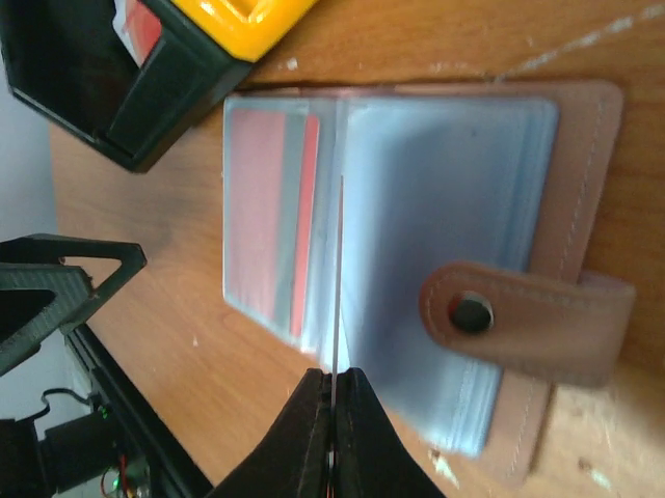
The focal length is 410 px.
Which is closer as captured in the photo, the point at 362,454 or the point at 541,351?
the point at 362,454

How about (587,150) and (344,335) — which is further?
(344,335)

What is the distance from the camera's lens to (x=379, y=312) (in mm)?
128

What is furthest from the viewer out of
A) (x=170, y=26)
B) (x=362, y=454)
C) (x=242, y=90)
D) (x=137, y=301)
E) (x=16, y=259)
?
(x=137, y=301)

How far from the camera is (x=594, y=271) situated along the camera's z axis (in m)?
0.092

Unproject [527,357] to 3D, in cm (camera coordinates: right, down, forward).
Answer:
(4.0, 2.3, 8.3)

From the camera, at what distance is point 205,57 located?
0.135 m

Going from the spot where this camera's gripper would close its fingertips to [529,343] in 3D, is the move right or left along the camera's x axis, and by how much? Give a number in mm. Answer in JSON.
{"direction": "right", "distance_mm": 39}

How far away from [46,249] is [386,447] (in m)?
0.260

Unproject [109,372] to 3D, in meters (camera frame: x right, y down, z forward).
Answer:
(-0.236, 0.134, 0.427)

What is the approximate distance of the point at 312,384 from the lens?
3.13 inches

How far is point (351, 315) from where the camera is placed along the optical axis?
0.449 feet

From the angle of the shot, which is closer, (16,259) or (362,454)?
(362,454)

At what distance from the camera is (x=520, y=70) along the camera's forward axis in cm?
9.8

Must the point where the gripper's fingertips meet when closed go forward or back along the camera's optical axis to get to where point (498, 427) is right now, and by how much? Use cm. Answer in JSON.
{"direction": "forward", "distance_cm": 1.8}

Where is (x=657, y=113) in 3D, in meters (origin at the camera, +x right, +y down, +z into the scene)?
(0.065, -0.027, 0.081)

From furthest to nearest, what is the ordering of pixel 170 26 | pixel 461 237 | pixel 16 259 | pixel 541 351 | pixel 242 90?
1. pixel 16 259
2. pixel 242 90
3. pixel 170 26
4. pixel 461 237
5. pixel 541 351

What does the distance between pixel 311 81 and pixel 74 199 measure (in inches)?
16.51

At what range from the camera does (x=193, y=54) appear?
13.6 cm

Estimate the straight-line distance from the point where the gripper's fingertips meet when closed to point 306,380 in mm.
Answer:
17

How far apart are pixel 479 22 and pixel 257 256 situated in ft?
0.386

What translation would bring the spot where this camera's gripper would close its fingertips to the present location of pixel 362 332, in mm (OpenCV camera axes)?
(8, -4, 39)

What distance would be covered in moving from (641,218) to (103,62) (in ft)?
0.798

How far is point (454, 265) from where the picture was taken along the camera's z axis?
89 mm

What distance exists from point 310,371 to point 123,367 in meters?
0.386

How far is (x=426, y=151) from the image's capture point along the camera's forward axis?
0.360 ft

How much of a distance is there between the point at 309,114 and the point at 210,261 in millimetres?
122
